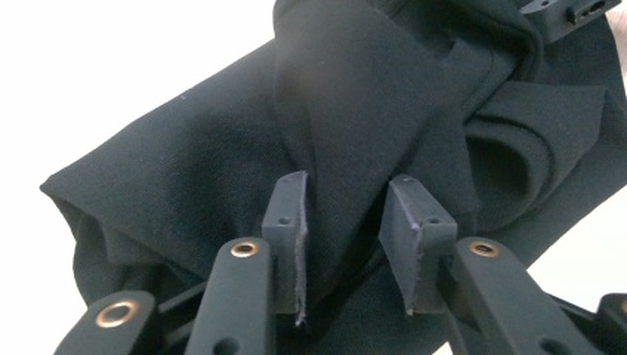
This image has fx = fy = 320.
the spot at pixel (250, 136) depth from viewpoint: 10.6 centimetres
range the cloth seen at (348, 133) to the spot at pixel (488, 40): 9.9 centimetres
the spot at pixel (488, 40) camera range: 14.7 centimetres
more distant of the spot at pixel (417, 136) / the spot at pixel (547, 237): the spot at pixel (547, 237)
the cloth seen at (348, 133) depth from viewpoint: 9.7 centimetres
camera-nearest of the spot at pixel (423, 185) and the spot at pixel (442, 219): the spot at pixel (442, 219)
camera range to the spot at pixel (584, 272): 14.1 centimetres
